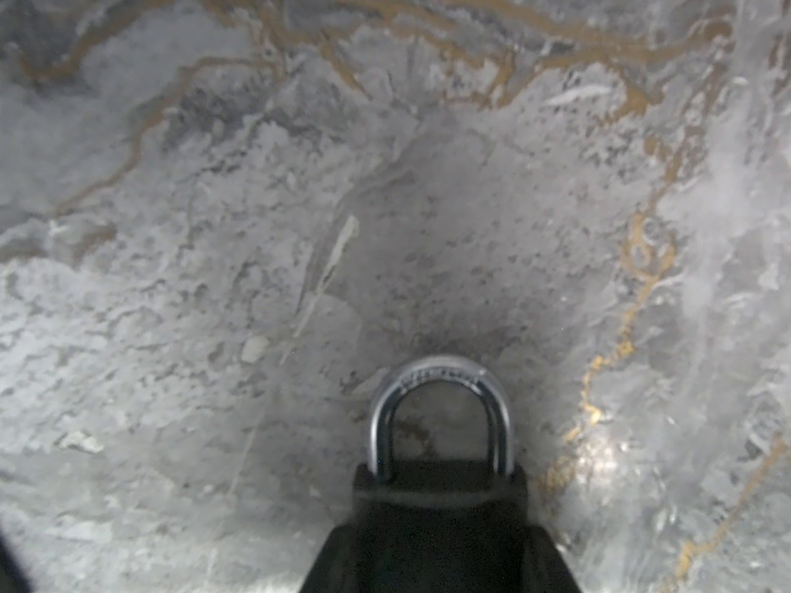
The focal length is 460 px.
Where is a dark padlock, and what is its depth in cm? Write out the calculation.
Location: (425, 562)
Edges: (353, 495), (526, 495)
Apparent size = 526 - 353 = 173 px
Physical size ≈ 3.1 cm
Distance = focal length · physical size / apparent size = 460 · 3.1 / 173 = 8.2 cm
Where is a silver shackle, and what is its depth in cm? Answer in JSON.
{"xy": [443, 367], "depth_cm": 8.5}
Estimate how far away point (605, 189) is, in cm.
8.0
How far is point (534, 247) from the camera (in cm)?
8.3
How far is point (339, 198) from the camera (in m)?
0.081
